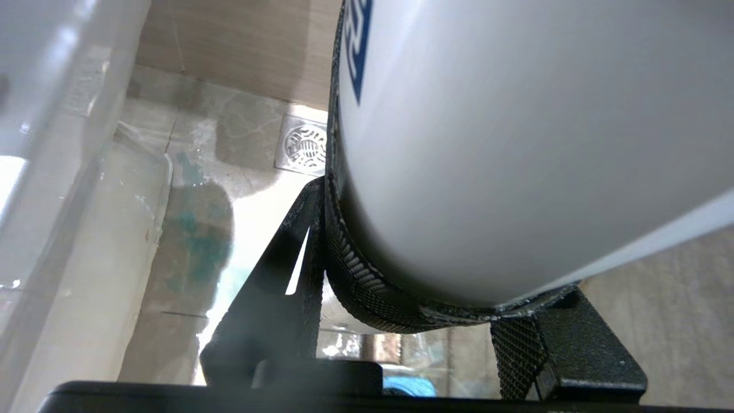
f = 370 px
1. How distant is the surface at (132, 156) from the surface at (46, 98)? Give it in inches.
17.6
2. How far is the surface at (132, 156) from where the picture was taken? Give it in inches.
21.0
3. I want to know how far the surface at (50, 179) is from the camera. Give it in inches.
6.1
